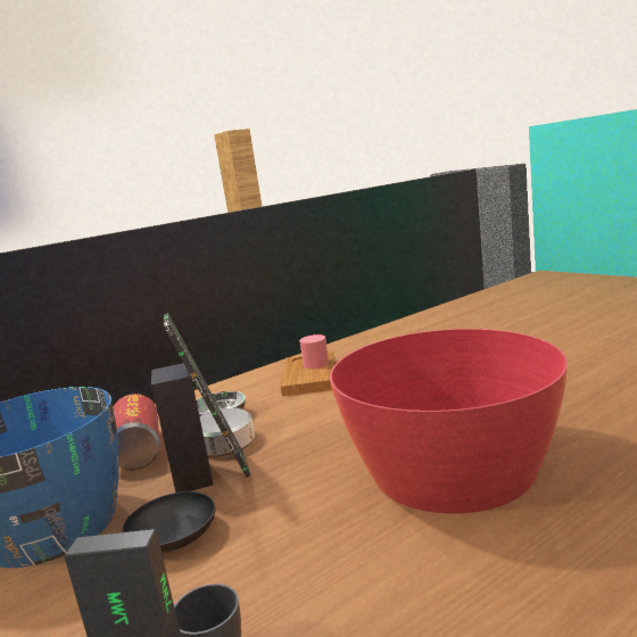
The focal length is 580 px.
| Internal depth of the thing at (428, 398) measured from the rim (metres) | 0.123 |
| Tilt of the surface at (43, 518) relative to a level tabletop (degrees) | 78 |
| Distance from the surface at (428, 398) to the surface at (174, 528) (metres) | 0.345 |
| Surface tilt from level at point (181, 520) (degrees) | 1 |
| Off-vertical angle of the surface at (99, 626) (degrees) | 0 |
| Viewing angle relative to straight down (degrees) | 76 |
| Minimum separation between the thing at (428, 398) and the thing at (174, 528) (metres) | 0.159 |
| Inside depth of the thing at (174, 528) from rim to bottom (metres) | 0.019 |
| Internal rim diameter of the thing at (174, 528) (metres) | 0.091 |
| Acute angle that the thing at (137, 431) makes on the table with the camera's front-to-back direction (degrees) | 15 |
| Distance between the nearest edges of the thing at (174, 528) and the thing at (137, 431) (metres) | 0.128 |
